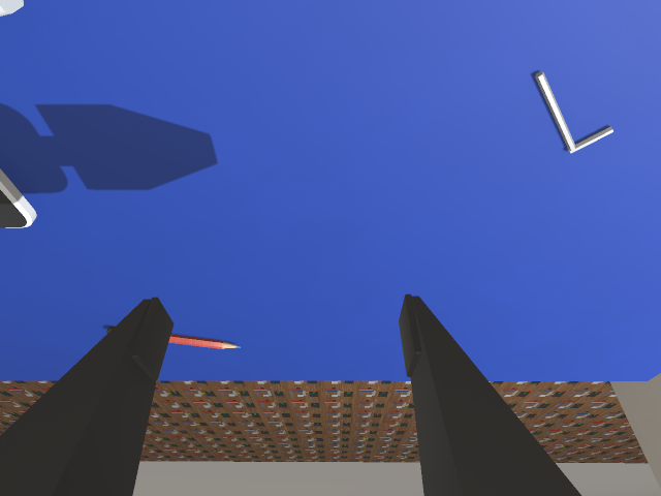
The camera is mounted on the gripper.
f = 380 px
Prompt: What's the spacing between the jaw tips and the hex key in meters? Just the number.
Response: 0.150

Prompt: What advance is still needed to bring the fingertips level with the pencil in meters? Just the number.
Response: 0.093

Prompt: How far am I from the point at (545, 220), measured at the fingertips in meters? Just the number.
Response: 0.178

Prompt: How far is the point at (559, 271) from where the picture was taken in meters? Just the number.
Response: 0.263

Prompt: Left or right of the gripper: the pencil?
Response: left

Prompt: how far is the point at (315, 55) away from the gripper tips
Answer in meters. Just the number.
Response: 0.102

Prompt: Which way to the point at (559, 271) from the tool tip, left or right?
Response: right

